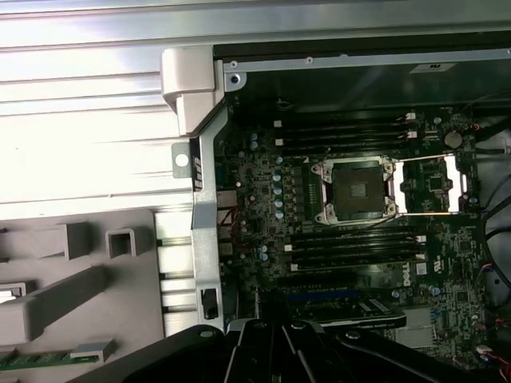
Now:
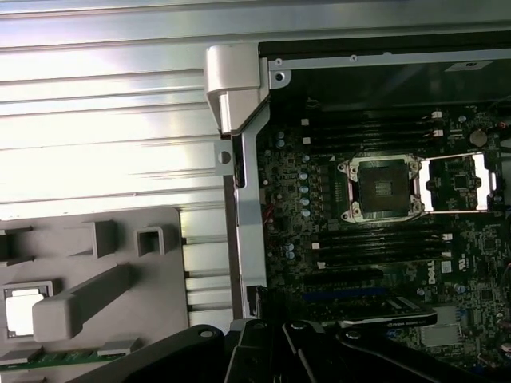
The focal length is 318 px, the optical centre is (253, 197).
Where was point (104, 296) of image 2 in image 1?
[73, 298]
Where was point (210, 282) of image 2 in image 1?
[185, 283]
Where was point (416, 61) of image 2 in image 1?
[373, 63]
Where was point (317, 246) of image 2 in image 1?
[289, 249]
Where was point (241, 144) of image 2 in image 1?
[199, 147]
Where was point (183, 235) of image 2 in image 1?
[158, 237]
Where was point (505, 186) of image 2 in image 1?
[481, 187]
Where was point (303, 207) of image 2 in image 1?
[276, 208]
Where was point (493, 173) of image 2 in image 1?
[464, 175]
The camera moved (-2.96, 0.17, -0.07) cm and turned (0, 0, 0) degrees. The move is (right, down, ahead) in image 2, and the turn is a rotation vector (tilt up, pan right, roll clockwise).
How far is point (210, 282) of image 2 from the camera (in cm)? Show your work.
In image 1: (185, 283)
Lens distortion: small
Corrected for the turn = (185, 283) rotated by (0, 0, 0) degrees = (185, 283)
Shift in x = 185 − 210 = -25 px
Pixels from centre = 185 − 253 = -68 px
Depth = (focal length × move right − pixels from centre × move ahead) / shift = (318 × (-2.96) − (-68) × (-0.07)) / (-25) = (-941.28 − 4.76) / (-25) = -946.04 / (-25) = 37.8 cm
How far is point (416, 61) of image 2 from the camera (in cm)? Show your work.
In image 1: (373, 63)
Lens distortion: small
Corrected for the turn = (373, 63) rotated by (0, 0, 0) degrees = (373, 63)
Shift in x = 373 − 416 = -43 px
Pixels from centre = 373 − 253 = 120 px
Depth = (focal length × move right − pixels from centre × move ahead) / shift = (318 × (-2.96) − 120 × (-0.07)) / (-43) = (-941.28 − (-8.4)) / (-43) = -932.88 / (-43) = 21.7 cm
